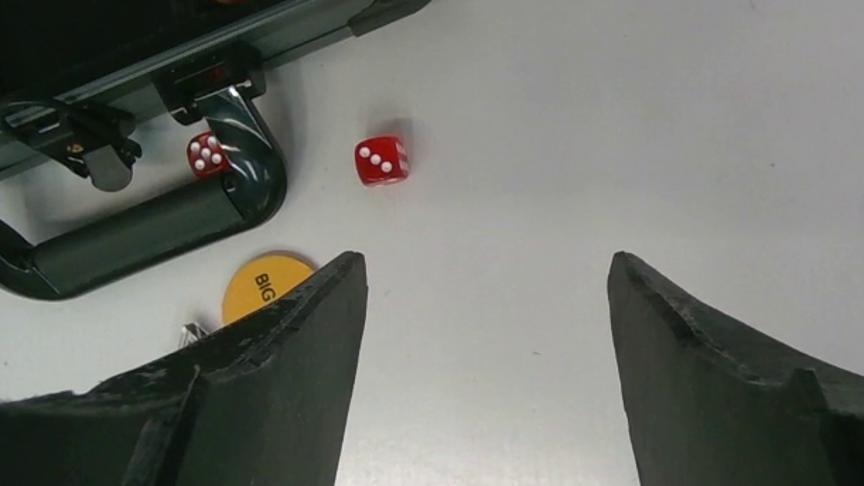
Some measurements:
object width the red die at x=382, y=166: 0.8 in
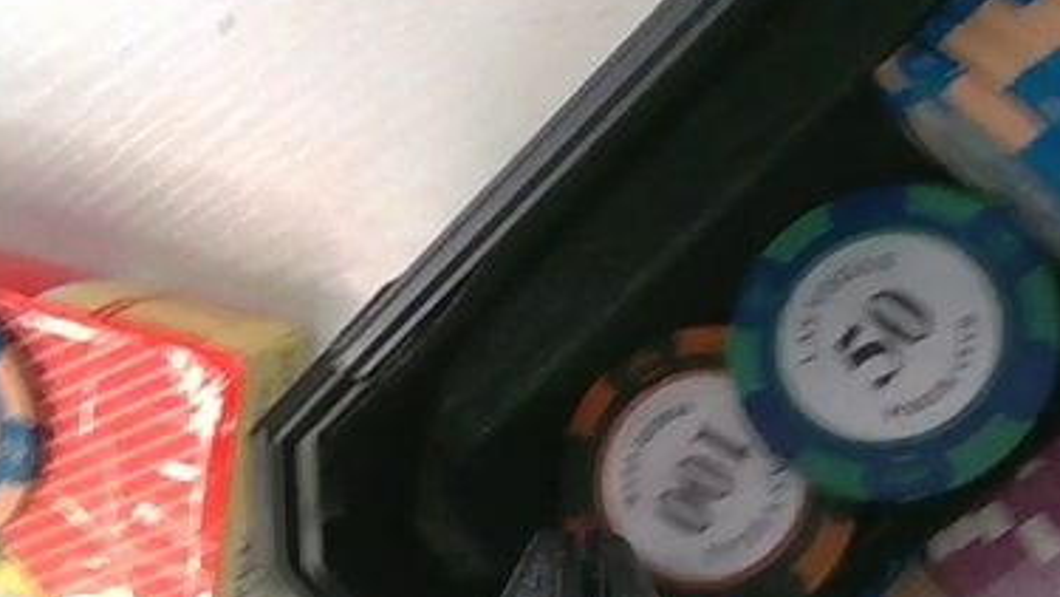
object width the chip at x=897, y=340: 1.5 in
